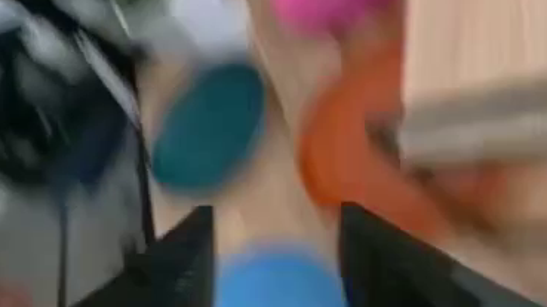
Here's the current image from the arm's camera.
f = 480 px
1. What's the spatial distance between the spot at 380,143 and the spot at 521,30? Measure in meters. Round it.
0.20
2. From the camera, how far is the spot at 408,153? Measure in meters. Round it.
0.26
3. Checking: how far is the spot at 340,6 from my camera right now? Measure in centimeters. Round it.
55
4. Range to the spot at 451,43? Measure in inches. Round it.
11
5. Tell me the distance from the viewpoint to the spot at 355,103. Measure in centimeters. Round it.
47
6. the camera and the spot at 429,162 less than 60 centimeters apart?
yes
